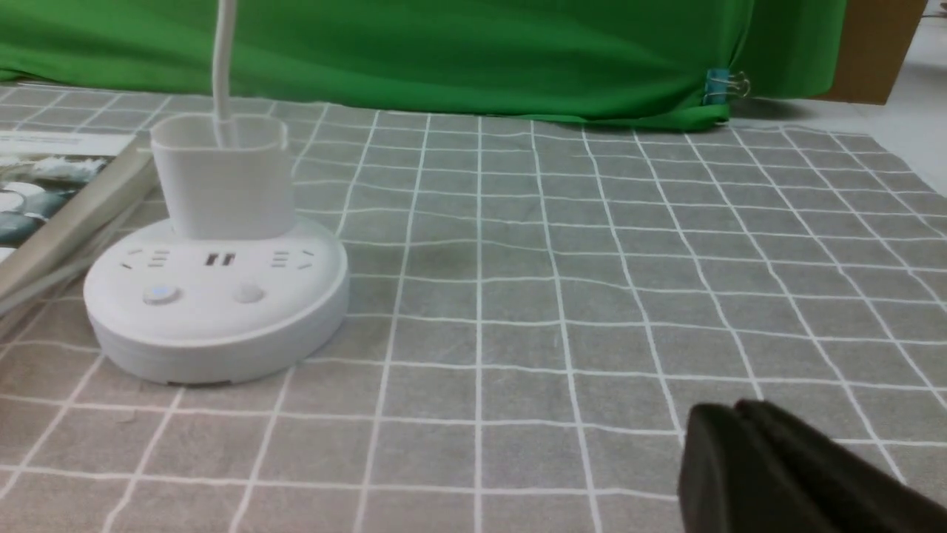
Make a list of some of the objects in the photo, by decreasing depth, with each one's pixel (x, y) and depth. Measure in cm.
brown cardboard box: [877, 35]; 69.6 cm
blue binder clip: [720, 85]; 63.3 cm
green cloth: [641, 63]; 62.6 cm
white power adapter: [235, 286]; 34.6 cm
white power strip: [165, 306]; 32.9 cm

